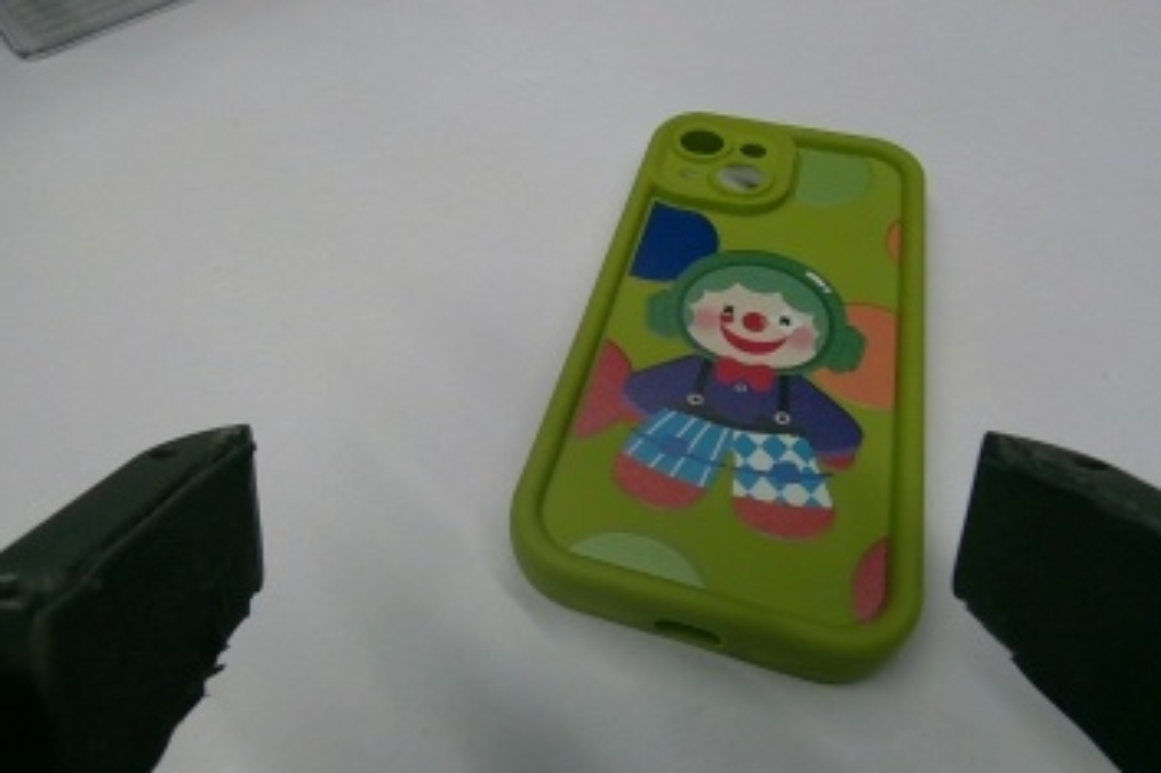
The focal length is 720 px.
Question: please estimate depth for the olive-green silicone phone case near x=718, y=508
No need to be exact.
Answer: 14 centimeters from the camera.

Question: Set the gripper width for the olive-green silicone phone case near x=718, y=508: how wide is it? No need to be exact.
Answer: Somewhere near 7 centimeters.

